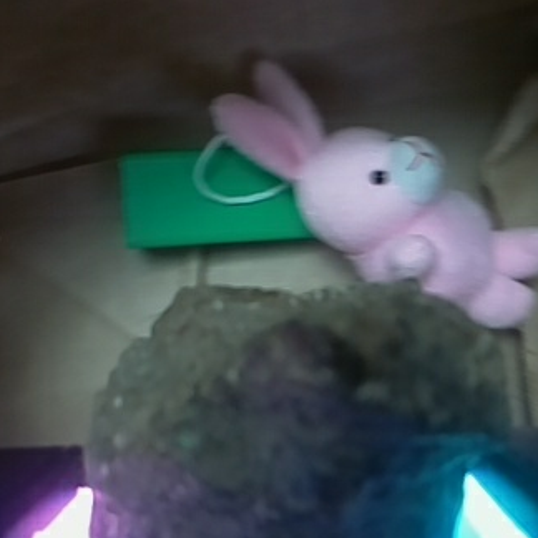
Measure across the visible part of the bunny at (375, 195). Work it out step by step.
True span ~ 12.6 cm
Edge pixels: (233, 94), (532, 307)
Span in the image = sqrt((532 - 233)**2 + (307 - 94)**2) = 367 px
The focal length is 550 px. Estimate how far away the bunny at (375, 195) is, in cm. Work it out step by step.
Distance from the camera = focal length * true span / span in the image = 550 * 12.6 / 367 = 18.9 cm
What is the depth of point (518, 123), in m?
0.195
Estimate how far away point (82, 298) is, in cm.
20.8
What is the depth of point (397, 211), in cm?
17.4
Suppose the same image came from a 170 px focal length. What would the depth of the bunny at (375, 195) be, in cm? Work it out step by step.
Distance from the camera = focal length * true span / span in the image = 170 * 12.6 / 367 = 5.8 cm
